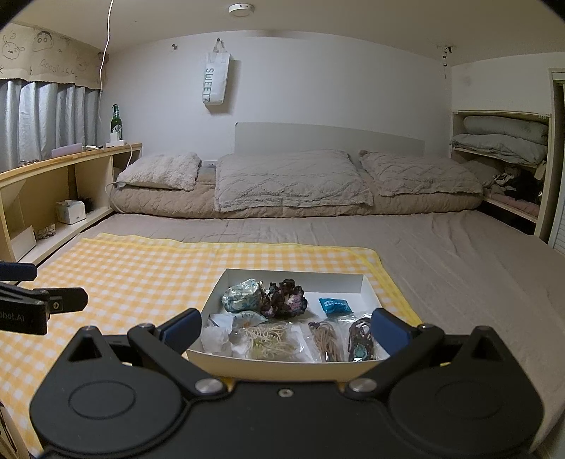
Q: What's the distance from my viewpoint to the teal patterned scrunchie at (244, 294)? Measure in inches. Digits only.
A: 18.7
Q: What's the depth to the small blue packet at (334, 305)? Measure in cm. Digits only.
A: 50.6
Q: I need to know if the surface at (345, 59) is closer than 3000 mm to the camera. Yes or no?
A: yes
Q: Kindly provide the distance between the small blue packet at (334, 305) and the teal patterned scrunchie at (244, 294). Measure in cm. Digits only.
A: 17.8
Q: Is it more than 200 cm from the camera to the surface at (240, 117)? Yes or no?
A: no
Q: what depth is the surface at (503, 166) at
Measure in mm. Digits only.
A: 1210
